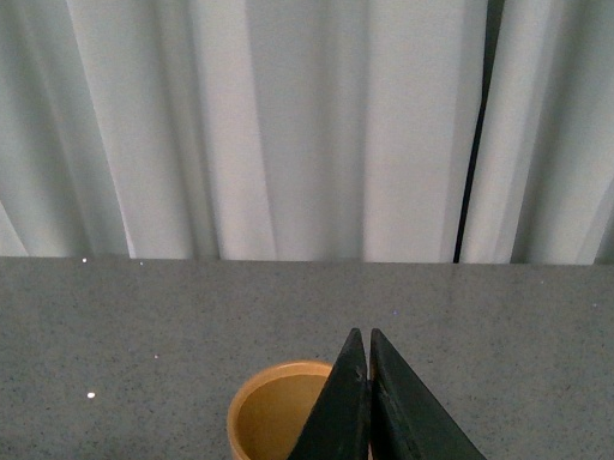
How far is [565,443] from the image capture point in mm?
386

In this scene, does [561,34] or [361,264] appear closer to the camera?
[561,34]

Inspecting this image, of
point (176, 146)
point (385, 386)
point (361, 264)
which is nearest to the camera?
point (385, 386)

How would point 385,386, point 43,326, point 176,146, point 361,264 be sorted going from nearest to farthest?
point 385,386
point 43,326
point 176,146
point 361,264

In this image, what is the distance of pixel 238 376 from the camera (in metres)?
0.457

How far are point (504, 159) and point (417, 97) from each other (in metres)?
0.129

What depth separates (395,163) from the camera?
0.555m

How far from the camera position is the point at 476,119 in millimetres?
546

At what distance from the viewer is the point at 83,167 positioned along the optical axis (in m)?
0.643

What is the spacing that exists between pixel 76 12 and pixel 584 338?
61.6cm

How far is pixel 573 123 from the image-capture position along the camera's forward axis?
0.543 metres

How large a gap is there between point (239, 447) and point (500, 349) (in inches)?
13.22

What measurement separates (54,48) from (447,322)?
0.548 metres

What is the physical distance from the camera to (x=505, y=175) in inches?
21.75

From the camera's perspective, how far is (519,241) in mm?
637

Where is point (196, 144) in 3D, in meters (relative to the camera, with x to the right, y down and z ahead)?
(-0.138, -0.107, 0.600)

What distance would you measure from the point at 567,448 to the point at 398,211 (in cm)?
30.6

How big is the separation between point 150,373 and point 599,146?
54.2cm

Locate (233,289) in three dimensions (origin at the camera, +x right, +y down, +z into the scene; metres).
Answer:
(-0.089, 0.072, 0.580)

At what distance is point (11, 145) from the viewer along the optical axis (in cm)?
56.4

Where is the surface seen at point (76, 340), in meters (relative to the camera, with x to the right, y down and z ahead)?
(-0.245, 0.118, 0.506)

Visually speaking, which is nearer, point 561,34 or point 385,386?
point 385,386

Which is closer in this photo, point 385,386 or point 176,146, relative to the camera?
point 385,386
